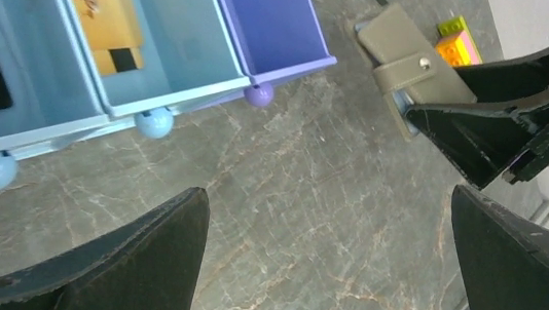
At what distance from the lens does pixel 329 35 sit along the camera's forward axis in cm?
40.2

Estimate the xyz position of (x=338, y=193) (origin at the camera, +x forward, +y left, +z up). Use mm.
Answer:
(378, -56, -33)

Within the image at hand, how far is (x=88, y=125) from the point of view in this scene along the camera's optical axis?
0.601 ft

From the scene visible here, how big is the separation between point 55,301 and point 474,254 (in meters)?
0.098

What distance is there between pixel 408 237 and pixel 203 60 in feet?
0.926

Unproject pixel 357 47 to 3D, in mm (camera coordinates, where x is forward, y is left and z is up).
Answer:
(425, -81, 105)

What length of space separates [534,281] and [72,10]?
190 millimetres

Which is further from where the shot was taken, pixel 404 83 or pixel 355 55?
pixel 355 55

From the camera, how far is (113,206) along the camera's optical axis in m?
0.263

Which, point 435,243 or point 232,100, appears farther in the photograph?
point 435,243

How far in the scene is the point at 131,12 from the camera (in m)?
0.276

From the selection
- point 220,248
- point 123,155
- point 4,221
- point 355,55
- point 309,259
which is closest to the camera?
point 4,221

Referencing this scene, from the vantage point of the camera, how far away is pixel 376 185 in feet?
1.352

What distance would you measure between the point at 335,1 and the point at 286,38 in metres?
0.138

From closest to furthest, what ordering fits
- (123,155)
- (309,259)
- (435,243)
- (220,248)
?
(123,155) → (220,248) → (309,259) → (435,243)

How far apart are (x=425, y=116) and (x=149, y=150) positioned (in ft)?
0.621

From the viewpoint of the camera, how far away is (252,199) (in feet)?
1.054

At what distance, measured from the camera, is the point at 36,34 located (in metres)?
0.216

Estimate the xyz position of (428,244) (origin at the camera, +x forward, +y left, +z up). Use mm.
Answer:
(453, -162, -95)

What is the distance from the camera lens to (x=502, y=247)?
0.097 meters

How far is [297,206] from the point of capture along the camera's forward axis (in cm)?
34.8

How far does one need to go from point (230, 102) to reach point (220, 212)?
0.079m
